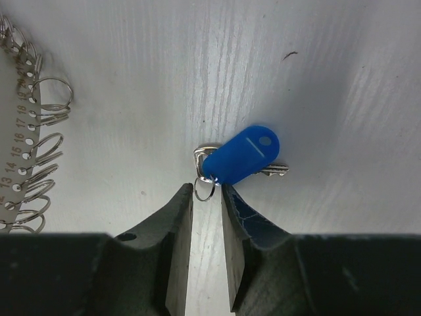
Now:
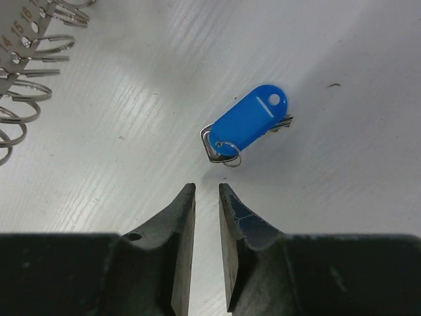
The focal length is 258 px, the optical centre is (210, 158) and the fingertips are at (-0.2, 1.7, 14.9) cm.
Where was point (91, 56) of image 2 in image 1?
[79, 138]
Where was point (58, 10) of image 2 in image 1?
[43, 119]
